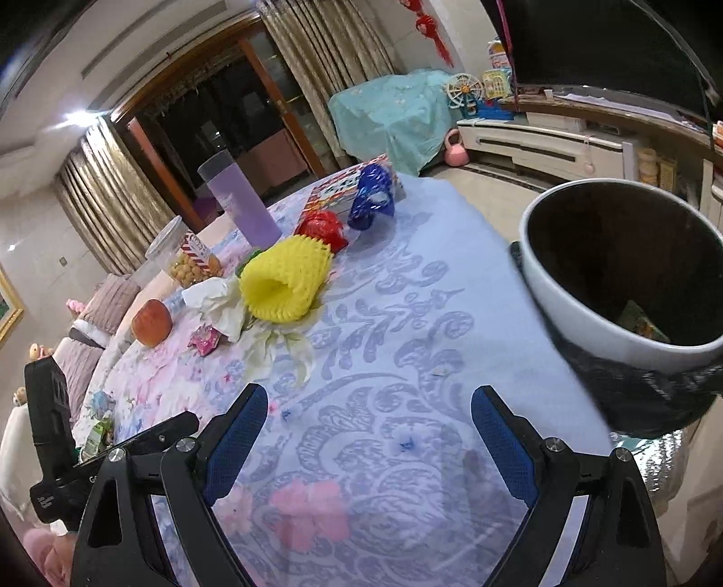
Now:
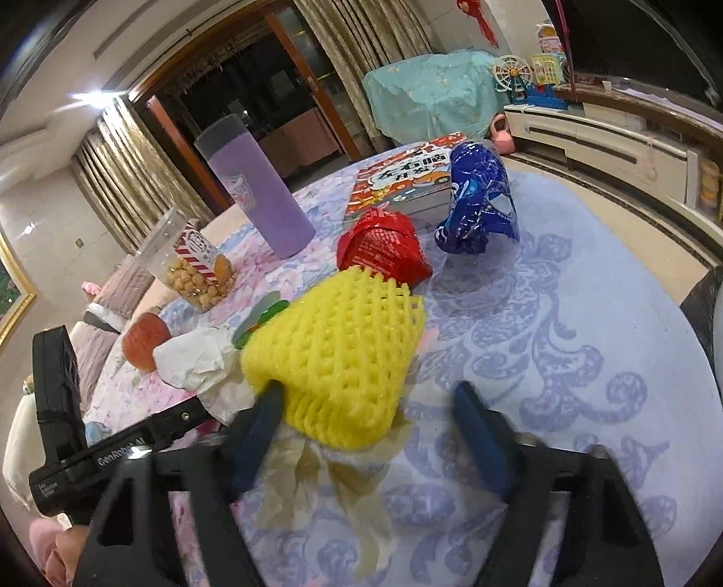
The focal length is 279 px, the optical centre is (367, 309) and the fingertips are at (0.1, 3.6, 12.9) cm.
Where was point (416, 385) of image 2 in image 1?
[328, 290]
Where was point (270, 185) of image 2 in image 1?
[251, 201]
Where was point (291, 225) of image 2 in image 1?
[265, 229]
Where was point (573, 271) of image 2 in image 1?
[425, 228]
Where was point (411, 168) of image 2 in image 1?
[346, 183]
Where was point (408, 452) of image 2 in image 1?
[322, 318]
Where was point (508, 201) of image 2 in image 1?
[385, 195]
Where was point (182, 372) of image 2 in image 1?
[201, 298]
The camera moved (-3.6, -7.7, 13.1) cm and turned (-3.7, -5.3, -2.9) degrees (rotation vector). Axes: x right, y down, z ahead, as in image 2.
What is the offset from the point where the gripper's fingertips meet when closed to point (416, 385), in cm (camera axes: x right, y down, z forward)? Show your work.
Match in image 1: (328, 290)
Lens distortion: small
Without the rotation = (328, 290) rotated by (3.7, 5.3, 2.9) degrees = (355, 271)
Shift in y = 271 − 385 = -114 px
Pixels from centre = 271 − 309 = -38 px
Depth = (focal length × move down − pixels from centre × move ahead) / shift = (279 × (-7.7) − (-38) × 13.1) / (-114) = (-2148.3 − (-497.8)) / (-114) = -1650.5 / (-114) = 14.5 cm
Right of the camera ≈ 2.7 cm
Down from the camera ≈ 4.1 cm
From the fingertips = (right, down, depth) − fingertips = (2.7, 4.1, 14.5) − (0.1, 3.6, 12.9) = (2.6, 0.5, 1.6) cm
Between the fingers? maybe
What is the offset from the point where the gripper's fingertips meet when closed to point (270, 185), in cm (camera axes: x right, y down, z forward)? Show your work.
Match in image 1: (251, 201)
Lens distortion: too large to triangulate
Depth by eye ≈ 28.9 cm
Right of the camera ≈ -11.4 cm
Down from the camera ≈ -14.6 cm
From the fingertips = (right, down, depth) − fingertips = (-11.4, -14.6, 28.9) − (0.1, 3.6, 12.9) = (-11.5, -18.2, 16.0) cm
Between the fingers? no
